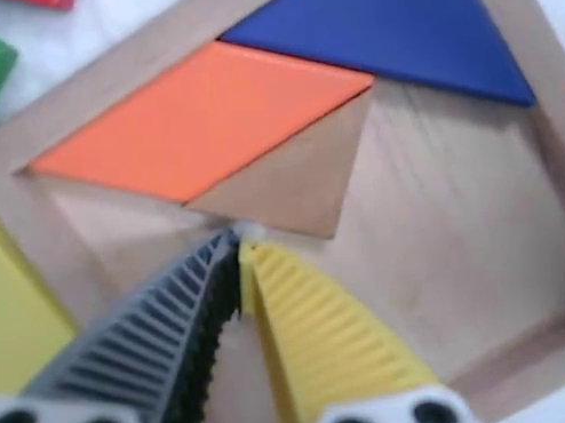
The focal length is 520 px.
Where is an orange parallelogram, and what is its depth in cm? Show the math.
Location: (201, 124)
Endpoints: (168, 71), (233, 173)
Span in pixels = √((233 − 168)² + (173 − 71)²) = 121 px
Real span ≈ 2.6 cm
Distance = focal length × real span / span in pixels = 520 × 2.6 / 121 = 11.2 cm
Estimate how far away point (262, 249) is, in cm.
11.7
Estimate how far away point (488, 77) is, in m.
0.109
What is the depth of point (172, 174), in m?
0.113
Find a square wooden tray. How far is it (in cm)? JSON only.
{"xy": [475, 257], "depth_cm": 12.5}
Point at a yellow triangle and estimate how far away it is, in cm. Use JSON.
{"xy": [7, 318], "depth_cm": 11.6}
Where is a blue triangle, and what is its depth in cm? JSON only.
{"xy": [395, 6], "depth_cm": 10.7}
